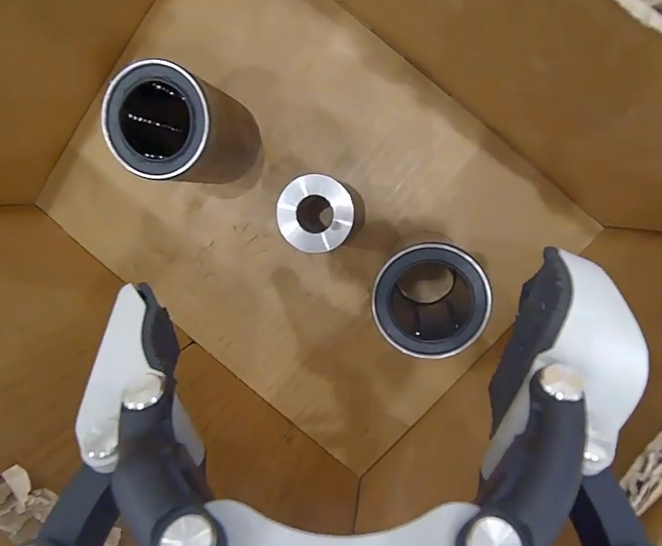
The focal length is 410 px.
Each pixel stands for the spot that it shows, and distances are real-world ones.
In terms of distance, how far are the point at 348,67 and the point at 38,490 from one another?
0.237 metres

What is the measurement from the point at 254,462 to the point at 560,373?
0.188 meters

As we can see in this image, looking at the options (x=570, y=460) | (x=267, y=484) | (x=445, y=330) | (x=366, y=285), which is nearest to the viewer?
(x=570, y=460)

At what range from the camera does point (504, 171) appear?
8.67 inches

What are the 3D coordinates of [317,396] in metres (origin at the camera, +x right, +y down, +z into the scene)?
(-0.010, 0.080, 0.264)

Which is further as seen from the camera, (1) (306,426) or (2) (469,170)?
(1) (306,426)

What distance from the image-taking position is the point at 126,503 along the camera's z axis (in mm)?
66

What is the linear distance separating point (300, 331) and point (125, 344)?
16.5cm

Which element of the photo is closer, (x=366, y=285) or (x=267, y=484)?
(x=267, y=484)

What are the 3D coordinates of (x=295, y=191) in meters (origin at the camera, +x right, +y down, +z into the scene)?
(-0.018, -0.038, 0.195)

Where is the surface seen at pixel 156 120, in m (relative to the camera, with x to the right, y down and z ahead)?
(-0.087, -0.075, 0.204)

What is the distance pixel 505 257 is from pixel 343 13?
0.166m

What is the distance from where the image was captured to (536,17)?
0.343 ft

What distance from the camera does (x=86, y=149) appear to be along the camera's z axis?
26.3 cm

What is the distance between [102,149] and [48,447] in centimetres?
18.1

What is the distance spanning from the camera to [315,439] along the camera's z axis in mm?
269

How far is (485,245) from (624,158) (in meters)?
0.100

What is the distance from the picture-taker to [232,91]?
24.1 cm

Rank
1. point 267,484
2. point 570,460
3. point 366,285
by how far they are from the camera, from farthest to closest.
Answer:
point 366,285 > point 267,484 > point 570,460

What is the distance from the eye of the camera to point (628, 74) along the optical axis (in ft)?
0.312

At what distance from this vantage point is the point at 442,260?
0.168 meters

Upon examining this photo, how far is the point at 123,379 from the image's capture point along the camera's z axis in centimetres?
9.0

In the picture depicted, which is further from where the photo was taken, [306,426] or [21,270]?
[306,426]
